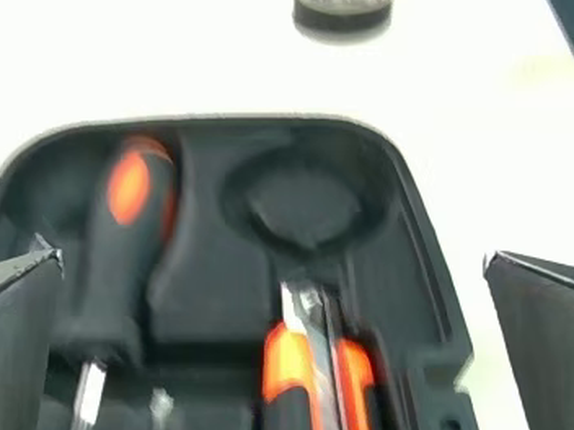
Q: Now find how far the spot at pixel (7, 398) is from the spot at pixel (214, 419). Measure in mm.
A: roughly 87 millimetres
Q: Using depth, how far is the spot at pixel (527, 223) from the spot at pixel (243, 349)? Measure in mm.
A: roughly 112 millimetres
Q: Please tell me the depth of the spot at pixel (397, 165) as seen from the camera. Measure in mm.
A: roughly 212 millimetres
